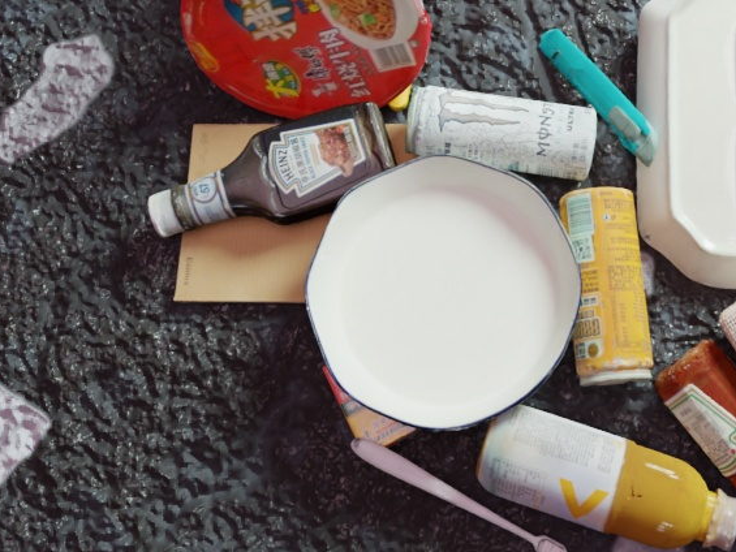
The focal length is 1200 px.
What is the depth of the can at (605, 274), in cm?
91.1
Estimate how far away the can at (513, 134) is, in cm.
94.5
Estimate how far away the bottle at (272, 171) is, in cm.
95.1
